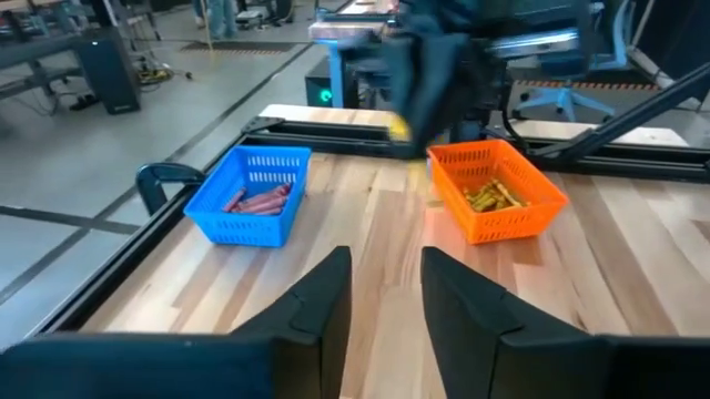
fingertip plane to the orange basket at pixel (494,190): 36.8 centimetres
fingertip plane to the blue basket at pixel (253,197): 36.3 centimetres
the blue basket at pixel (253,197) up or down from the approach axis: down
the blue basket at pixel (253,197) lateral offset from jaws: 15.2 centimetres to the left
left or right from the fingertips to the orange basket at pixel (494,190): right
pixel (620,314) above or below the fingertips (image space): below
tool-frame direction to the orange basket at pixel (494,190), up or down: down
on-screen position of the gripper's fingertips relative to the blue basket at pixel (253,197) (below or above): below
